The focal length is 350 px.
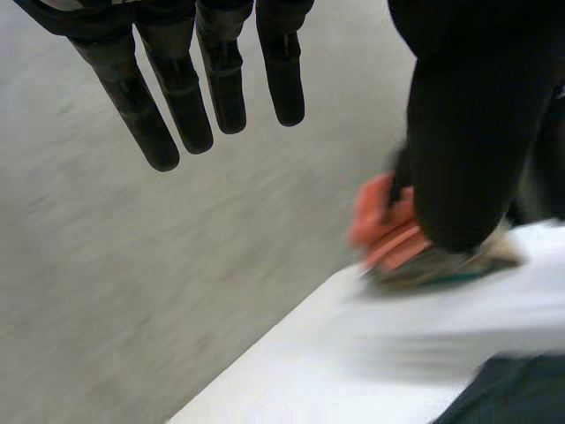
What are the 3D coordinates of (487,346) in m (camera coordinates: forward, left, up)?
(0.382, -0.227, -0.147)

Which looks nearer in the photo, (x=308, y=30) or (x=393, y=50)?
(x=308, y=30)

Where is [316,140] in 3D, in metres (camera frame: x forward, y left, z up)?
(1.071, -0.102, 0.231)

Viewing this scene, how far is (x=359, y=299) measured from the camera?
27.11 inches

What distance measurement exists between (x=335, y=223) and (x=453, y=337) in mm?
612

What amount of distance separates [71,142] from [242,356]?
0.516m

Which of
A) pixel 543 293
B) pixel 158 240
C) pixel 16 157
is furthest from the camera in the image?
pixel 158 240

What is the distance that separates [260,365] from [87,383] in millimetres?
277

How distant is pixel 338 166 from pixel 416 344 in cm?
73.3

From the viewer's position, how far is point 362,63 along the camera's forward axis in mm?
1403

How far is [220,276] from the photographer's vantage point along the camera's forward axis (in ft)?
2.396

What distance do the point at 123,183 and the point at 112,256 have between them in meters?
0.141

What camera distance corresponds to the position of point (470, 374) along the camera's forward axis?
0.356 meters

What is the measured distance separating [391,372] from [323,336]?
0.647ft

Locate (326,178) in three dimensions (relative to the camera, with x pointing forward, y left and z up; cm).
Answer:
(105.0, -12.9, 10.9)

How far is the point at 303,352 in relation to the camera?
1.932ft

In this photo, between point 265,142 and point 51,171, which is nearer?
point 51,171

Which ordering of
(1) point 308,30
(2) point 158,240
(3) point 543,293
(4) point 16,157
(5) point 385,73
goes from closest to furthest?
(3) point 543,293, (4) point 16,157, (2) point 158,240, (1) point 308,30, (5) point 385,73

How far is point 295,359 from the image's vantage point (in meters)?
0.578

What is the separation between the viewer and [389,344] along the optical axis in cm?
47.9

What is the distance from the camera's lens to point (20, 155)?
554 mm

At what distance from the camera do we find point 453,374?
36.8cm

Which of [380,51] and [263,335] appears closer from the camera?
[263,335]
